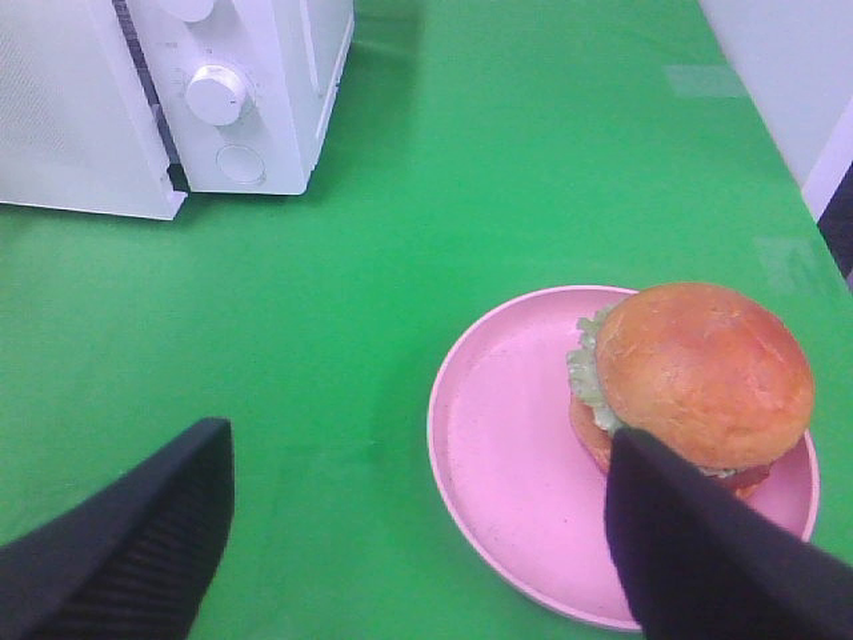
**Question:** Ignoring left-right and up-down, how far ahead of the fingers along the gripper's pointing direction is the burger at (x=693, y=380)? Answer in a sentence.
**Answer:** Projected onto the approach axis, the distance from the fingertips to the burger at (x=693, y=380) comes to 6.4 inches.

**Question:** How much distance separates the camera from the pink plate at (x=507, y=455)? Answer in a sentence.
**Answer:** The estimated depth of the pink plate at (x=507, y=455) from the camera is 14.7 inches.

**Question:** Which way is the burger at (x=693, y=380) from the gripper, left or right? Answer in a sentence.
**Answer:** In the photo, the burger at (x=693, y=380) is found to the right of the gripper.

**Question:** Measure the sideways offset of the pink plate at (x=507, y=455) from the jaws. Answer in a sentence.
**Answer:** Lining my fingers up with the pink plate at (x=507, y=455) takes a sideways move of 1.9 inches right.

